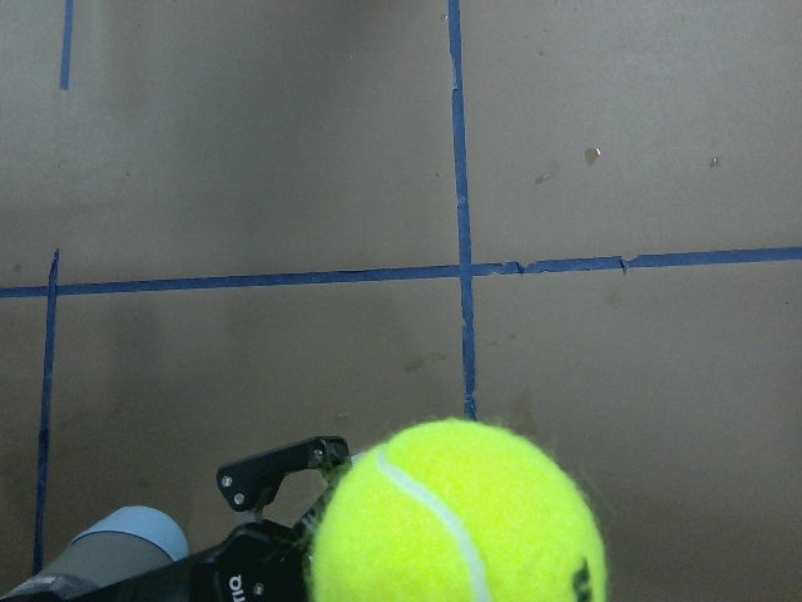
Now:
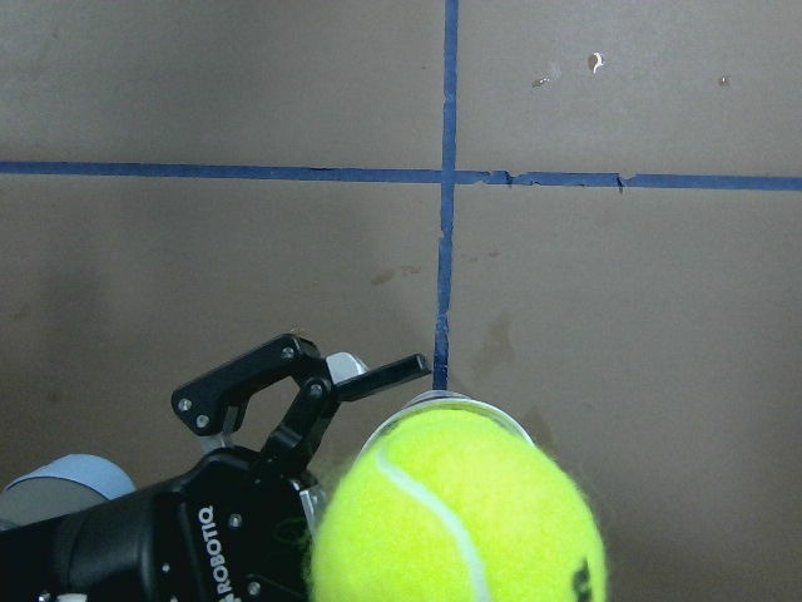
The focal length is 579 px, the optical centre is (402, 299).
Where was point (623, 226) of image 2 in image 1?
[629, 304]
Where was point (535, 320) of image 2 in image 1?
[554, 396]
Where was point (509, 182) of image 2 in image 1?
[520, 271]
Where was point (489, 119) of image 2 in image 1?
[498, 216]
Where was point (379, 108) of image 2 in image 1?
[400, 214]
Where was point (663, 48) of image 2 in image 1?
[654, 137]
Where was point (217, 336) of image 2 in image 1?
[275, 424]
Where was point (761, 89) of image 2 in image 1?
[751, 167]
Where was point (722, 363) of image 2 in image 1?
[734, 427]
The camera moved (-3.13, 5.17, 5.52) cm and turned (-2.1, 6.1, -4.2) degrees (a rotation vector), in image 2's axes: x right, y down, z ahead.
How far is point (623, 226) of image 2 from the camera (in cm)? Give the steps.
Match in image 1: (629, 304)
Lens distortion: small
Corrected for the turn = (629, 304) rotated by (2.1, -6.1, 4.2) degrees = (560, 297)
Disparity in y = 297 - 226 = 71 px
Pixels from centre = 297 - 299 = -2 px
Depth = (focal length × move down - pixels from centre × move ahead) / disparity = (579 × 5.17 - (-2) × 5.52) / 71 = (2993.43 - (-11.04)) / 71 = 3004.47 / 71 = 42.3 cm
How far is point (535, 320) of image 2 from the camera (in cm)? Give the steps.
Match in image 1: (554, 396)
Lens distortion: small
Corrected for the turn = (554, 396) rotated by (2.1, -6.1, 4.2) degrees = (483, 381)
Disparity in y = 381 - 320 = 61 px
Pixels from centre = 381 - 299 = 82 px
Depth = (focal length × move down - pixels from centre × move ahead) / disparity = (579 × 5.17 - 82 × 5.52) / 61 = (2993.43 - 452.64) / 61 = 2540.79 / 61 = 41.7 cm
